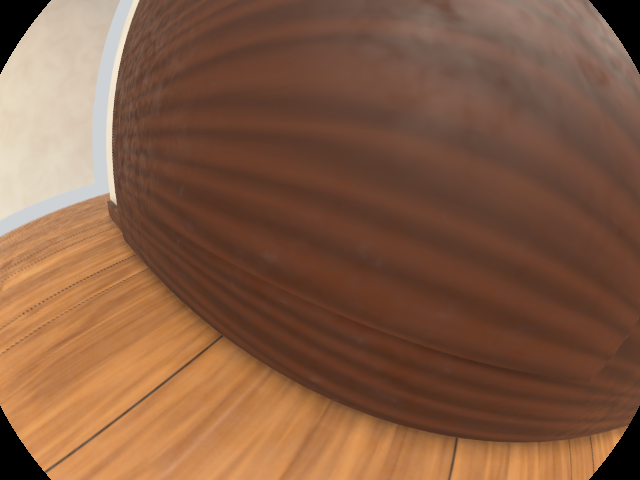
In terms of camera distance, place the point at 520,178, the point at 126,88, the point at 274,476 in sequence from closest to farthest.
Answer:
the point at 520,178
the point at 274,476
the point at 126,88

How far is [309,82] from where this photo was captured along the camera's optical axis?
152 mm

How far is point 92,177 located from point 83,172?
15.1 centimetres

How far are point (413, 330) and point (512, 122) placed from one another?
19.9 cm

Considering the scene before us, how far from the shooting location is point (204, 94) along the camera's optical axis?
207 mm

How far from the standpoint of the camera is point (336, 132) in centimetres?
15.9

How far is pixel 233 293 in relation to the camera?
12.22 inches

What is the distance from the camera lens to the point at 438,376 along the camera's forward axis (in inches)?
7.63

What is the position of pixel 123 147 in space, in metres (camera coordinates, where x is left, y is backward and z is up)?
(0.562, -0.399, 0.265)

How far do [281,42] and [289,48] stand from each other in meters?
0.015

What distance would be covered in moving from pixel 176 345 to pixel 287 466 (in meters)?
0.318

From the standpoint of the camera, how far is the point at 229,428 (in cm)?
23.1

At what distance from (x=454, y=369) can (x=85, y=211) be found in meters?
1.889

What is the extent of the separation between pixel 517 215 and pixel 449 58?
126mm

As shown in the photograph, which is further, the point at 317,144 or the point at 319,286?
the point at 319,286

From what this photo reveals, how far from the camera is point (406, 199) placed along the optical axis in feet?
0.502

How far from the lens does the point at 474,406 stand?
0.595 feet

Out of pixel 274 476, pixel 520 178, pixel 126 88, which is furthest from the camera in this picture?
pixel 126 88

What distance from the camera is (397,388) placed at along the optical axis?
0.747 feet

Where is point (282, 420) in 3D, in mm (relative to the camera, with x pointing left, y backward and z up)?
(61, -265, -295)

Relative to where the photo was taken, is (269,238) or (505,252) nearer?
(505,252)

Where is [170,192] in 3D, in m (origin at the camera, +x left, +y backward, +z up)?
(0.257, -0.307, 0.082)

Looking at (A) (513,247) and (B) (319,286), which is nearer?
(A) (513,247)
